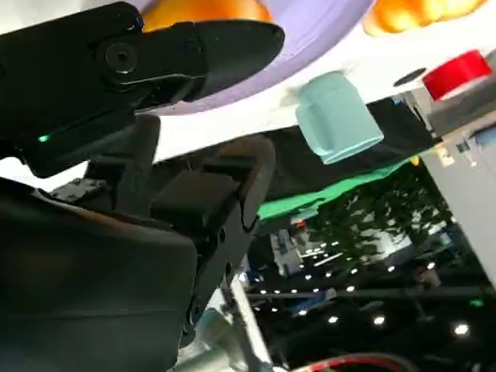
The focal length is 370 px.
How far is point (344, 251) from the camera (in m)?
3.800
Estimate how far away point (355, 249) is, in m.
3.754
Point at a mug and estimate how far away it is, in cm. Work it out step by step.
Position in the image: (336, 121)
Opposite edges: (304, 135), (362, 101)
Size in pixels = √((362 - 304)² + (135 - 101)²) = 67 px
Physical size ≈ 8.2 cm
Distance = focal length × physical size / size in pixels = 370 × 8.2 / 67 = 45.3 cm
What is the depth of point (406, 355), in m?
3.631
